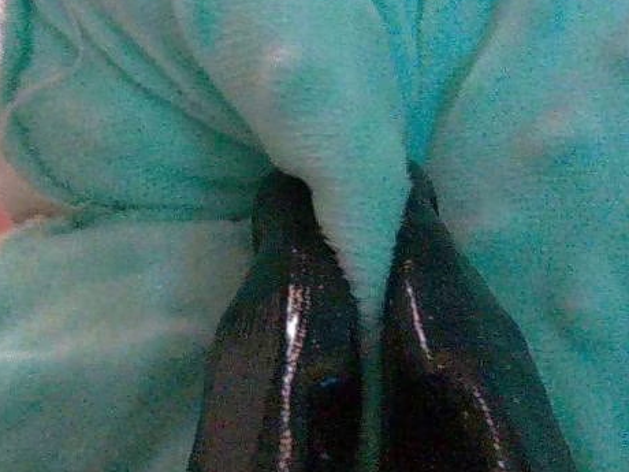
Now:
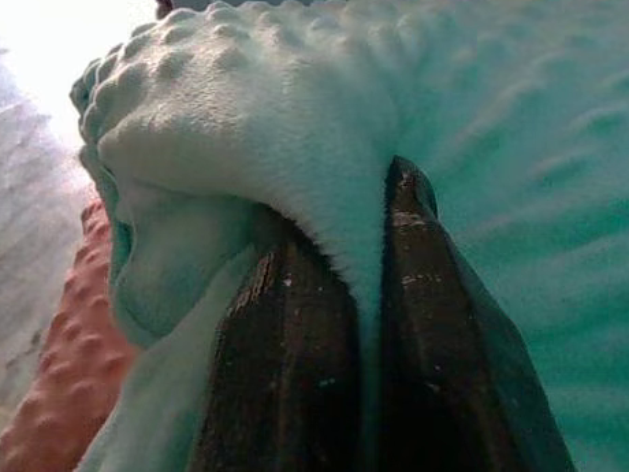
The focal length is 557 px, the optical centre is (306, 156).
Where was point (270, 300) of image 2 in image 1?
on the gripper
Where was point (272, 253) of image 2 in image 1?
on the gripper
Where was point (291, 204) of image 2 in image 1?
moved
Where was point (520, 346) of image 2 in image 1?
on the gripper
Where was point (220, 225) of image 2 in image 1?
moved
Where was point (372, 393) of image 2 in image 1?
on the gripper
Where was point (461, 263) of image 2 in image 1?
on the gripper
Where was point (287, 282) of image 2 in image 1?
on the gripper
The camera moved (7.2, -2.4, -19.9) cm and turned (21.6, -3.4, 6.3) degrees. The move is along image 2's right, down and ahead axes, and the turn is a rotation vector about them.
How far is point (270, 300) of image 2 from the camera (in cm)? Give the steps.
Match in image 1: it moves with the camera, so can't triangulate
Estimated depth ≈ 6.4 cm
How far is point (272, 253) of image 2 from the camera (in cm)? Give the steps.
Match in image 1: it moves with the camera, so can't triangulate
Estimated depth ≈ 7.1 cm
